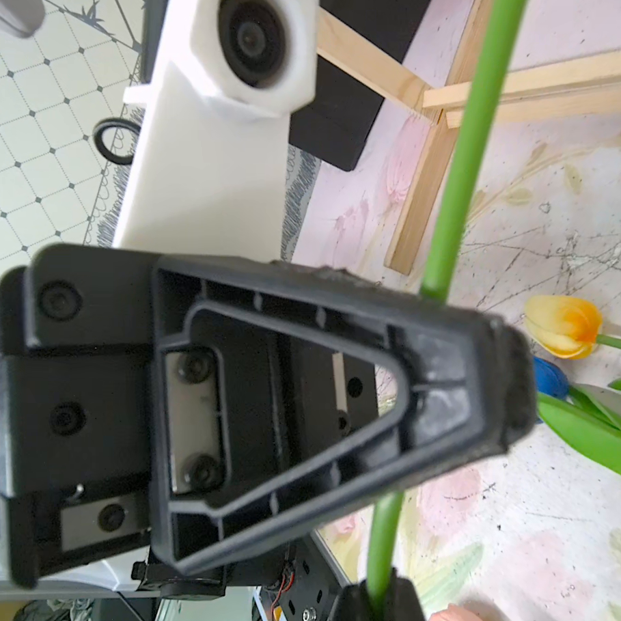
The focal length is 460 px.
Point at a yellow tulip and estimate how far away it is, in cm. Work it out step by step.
Location: (561, 321)
Edges: (560, 357), (563, 296)
Size in the image = √((563 − 560)² + (357 − 296)²) = 61 px
True size ≈ 3.2 cm
Distance = focal length × true size / size in the image = 460 × 3.2 / 61 = 24.1 cm
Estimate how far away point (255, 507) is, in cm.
8.9
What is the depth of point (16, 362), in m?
0.094
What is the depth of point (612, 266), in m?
0.268
